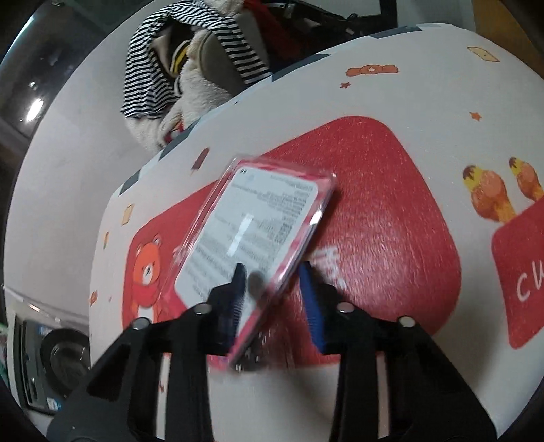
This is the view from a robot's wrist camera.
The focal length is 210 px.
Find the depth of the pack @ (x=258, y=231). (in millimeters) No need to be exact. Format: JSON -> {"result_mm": 148}
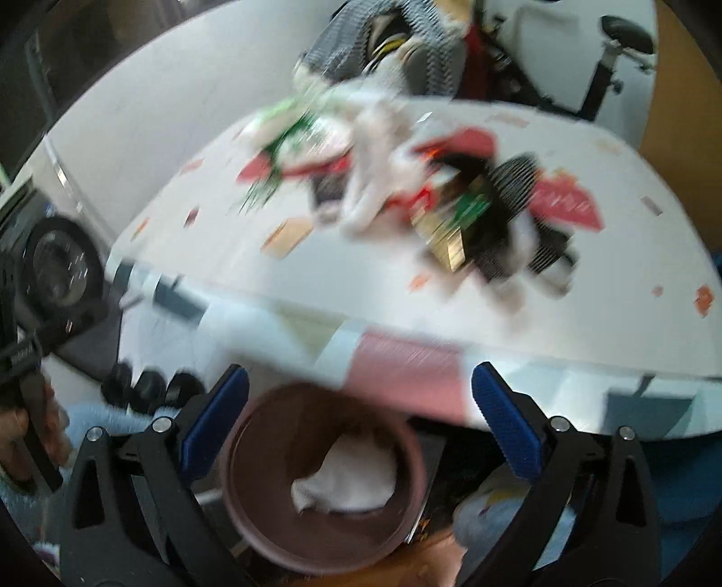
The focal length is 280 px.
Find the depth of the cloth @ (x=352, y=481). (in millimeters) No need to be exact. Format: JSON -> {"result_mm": 403}
